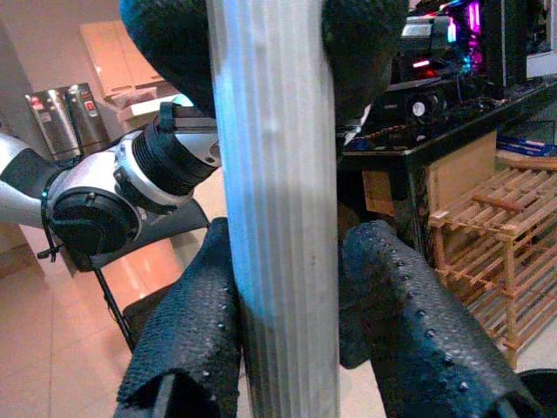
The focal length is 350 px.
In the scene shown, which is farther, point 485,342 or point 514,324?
point 514,324

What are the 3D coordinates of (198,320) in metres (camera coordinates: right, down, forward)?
(-0.014, 0.020, 0.061)

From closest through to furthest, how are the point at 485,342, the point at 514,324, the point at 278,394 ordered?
1. the point at 485,342
2. the point at 278,394
3. the point at 514,324

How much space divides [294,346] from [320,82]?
0.062 metres

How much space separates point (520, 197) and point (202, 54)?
3.830 ft

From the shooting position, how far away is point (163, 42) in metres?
0.073

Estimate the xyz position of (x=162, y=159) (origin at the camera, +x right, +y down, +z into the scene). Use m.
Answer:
(-0.093, -0.038, 0.282)

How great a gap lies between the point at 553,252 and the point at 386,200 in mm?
515

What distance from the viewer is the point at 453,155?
1.028 metres

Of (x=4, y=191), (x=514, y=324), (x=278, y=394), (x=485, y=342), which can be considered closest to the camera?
(x=485, y=342)

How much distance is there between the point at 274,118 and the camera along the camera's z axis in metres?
0.070

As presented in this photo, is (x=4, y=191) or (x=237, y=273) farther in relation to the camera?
(x=4, y=191)

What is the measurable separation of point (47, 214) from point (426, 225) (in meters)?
0.944

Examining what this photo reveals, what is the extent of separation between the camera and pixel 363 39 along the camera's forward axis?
7.1 centimetres

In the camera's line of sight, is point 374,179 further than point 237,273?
Yes

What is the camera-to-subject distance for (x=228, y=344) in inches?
2.49

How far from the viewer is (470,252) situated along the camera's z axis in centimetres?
103.0

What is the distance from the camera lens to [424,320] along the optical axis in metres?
0.061

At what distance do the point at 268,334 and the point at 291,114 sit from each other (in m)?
0.048

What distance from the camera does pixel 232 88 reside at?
7.1 centimetres

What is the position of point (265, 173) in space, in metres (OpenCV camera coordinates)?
(-0.002, -0.007, 0.073)

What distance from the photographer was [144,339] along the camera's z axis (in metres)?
0.063

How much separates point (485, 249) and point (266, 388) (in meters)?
1.129
